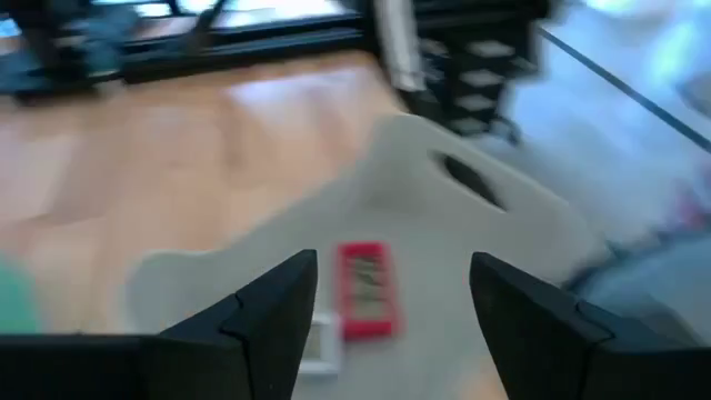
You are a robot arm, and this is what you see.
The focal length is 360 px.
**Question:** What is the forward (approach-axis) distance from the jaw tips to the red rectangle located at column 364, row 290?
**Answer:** 3.9 inches

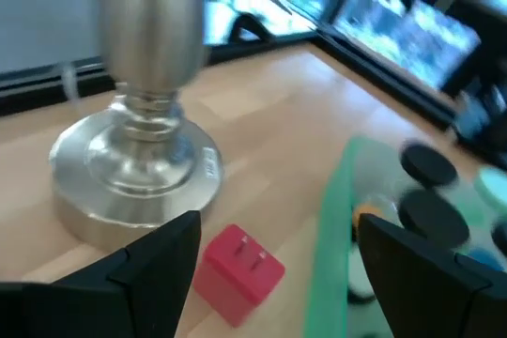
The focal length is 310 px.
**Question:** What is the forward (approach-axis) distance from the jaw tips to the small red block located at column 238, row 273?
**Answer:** 1.8 inches

